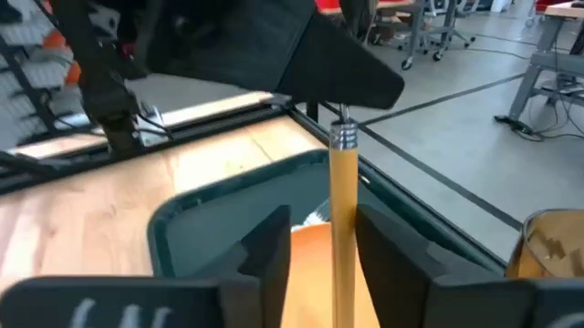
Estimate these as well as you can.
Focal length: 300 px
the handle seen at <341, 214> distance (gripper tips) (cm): 1
